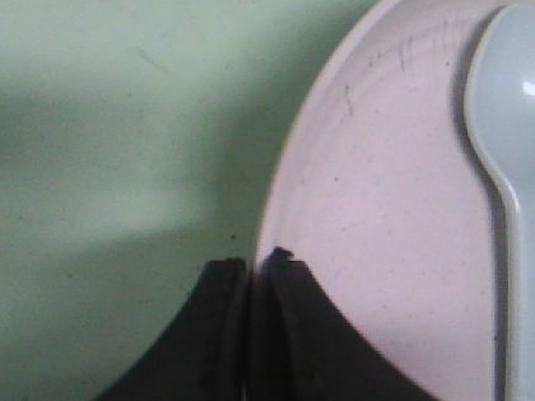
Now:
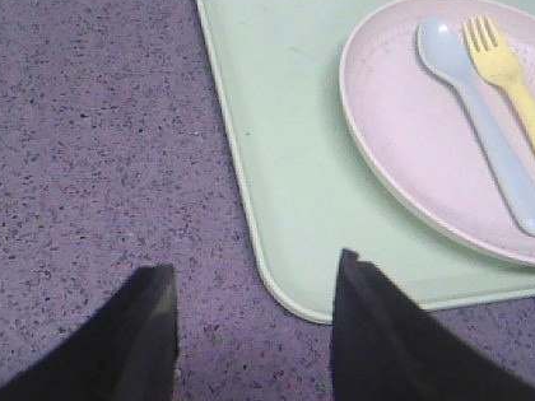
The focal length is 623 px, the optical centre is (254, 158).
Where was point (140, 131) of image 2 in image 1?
out of view
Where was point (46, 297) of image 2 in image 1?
out of view
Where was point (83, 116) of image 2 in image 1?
out of view
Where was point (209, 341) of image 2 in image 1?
out of view
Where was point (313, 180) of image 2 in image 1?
out of view
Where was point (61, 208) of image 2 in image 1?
out of view
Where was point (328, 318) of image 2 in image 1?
out of view
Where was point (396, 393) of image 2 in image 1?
on the gripper
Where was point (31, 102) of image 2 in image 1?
out of view
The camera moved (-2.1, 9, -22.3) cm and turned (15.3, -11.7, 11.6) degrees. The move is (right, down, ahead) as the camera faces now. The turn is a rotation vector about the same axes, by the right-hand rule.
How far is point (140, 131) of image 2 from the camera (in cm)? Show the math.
Same point in image 1: out of view, so can't triangulate
Estimated depth ≈ 33.8 cm
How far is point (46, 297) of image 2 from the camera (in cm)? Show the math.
Same point in image 1: out of view, so can't triangulate
Estimated depth ≈ 27.6 cm
